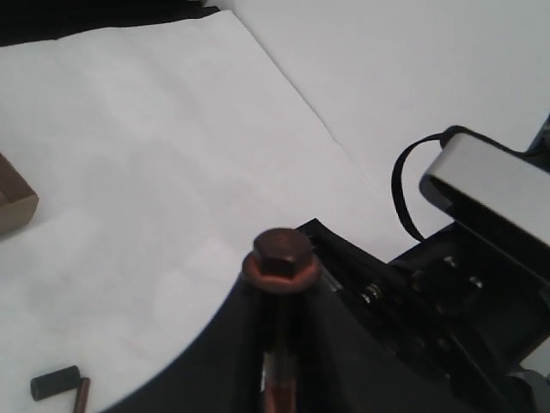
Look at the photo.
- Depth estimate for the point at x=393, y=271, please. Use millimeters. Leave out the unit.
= 183
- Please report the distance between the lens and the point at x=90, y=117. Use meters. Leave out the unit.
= 0.485
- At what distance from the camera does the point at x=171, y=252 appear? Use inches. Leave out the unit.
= 18.1
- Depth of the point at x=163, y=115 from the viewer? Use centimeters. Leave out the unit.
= 55.3
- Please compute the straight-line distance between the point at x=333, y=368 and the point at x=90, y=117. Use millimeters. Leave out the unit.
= 482
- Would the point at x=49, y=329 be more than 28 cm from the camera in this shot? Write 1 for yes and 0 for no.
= 1
